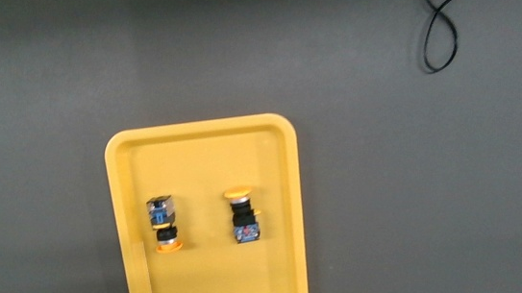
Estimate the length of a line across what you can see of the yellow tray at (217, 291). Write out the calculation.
Actual size ≈ 26.4 cm
Opposite edges: (120, 243), (302, 223)
Size in the image = sqrt((302 - 120)^2 + (243 - 223)^2) = 183 px
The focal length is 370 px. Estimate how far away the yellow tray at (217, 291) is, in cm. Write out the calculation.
Distance = focal length * actual size / size in the image = 370 * 26.4 / 183 = 53.4 cm
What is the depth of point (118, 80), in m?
0.53
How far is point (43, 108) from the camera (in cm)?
54.7
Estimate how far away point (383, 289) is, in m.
0.56
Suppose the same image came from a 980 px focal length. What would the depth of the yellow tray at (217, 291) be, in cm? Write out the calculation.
Distance = focal length * actual size / size in the image = 980 * 26.4 / 183 = 141.4 cm
